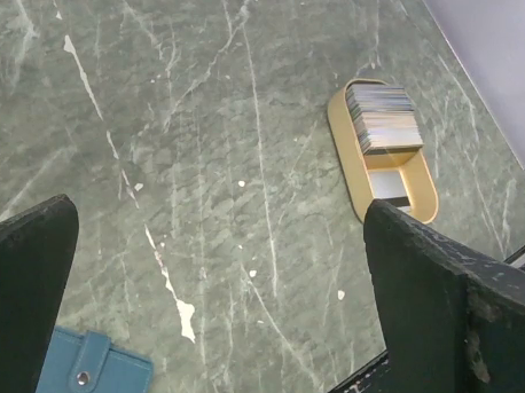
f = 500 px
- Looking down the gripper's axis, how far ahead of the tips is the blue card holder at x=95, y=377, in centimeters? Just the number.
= 1.9
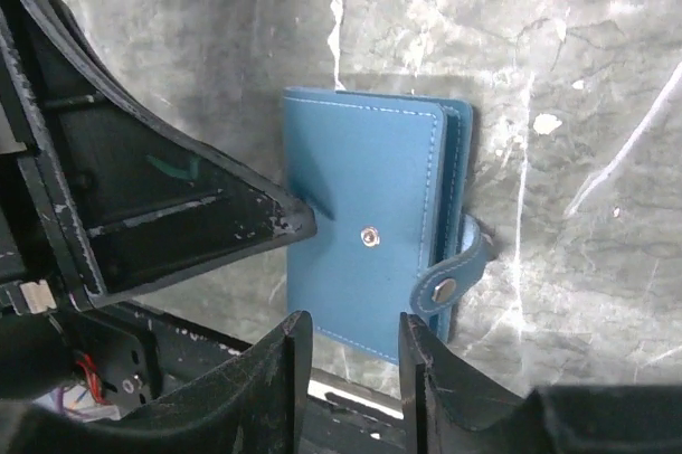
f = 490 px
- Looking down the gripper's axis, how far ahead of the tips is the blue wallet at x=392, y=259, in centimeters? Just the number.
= 4.2
